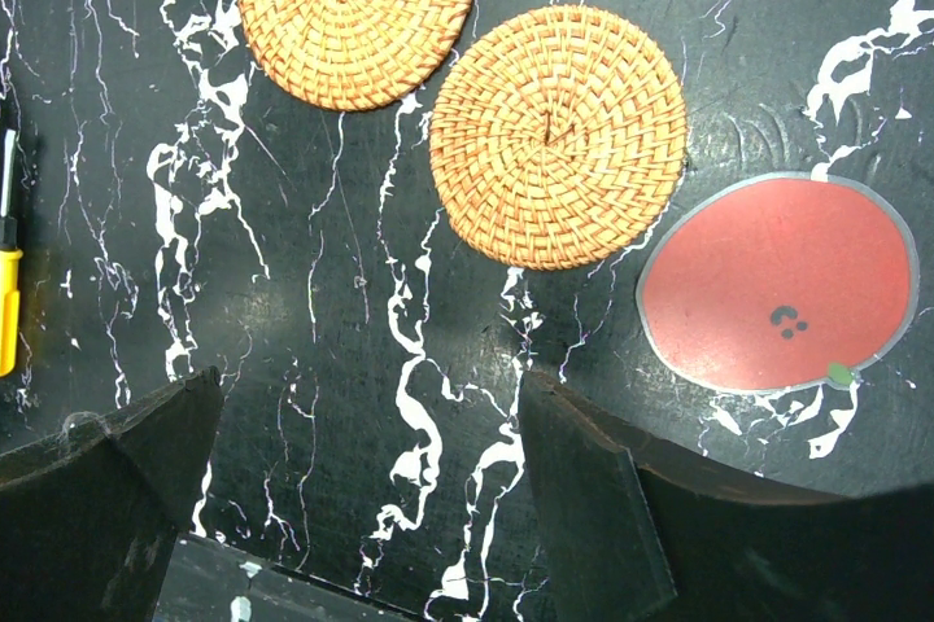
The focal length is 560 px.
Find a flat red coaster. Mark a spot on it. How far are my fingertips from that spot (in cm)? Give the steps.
Where the fingertips would meet: at (364, 383), depth: about 14.9 cm
Flat red coaster: at (780, 284), depth: about 20.5 cm
Forward = object depth - fingertip depth = 20.5 - 14.9 = 5.6 cm
Right of the fingertips: about 15.0 cm
Down from the fingertips: about -3.0 cm
Distance = sqrt(forward^2 + right^2 + down^2) = sqrt(5.6^2 + 15.0^2 + (-3.0)^2) = 16.3 cm
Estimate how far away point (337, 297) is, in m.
0.27
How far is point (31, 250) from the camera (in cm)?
32.9
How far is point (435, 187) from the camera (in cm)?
24.2
